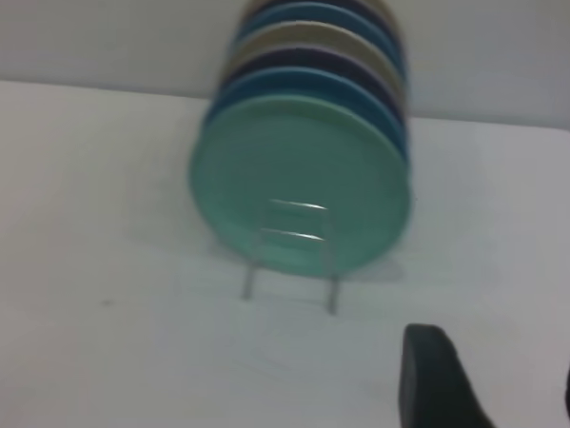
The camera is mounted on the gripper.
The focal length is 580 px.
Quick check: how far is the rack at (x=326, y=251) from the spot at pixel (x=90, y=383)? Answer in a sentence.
It comes to 244 mm.
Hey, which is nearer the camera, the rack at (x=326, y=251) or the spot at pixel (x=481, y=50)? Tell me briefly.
The rack at (x=326, y=251), it seems.
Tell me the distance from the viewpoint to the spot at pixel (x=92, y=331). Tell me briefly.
Roughly 536 mm.
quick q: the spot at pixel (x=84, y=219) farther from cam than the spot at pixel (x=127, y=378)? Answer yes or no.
Yes.
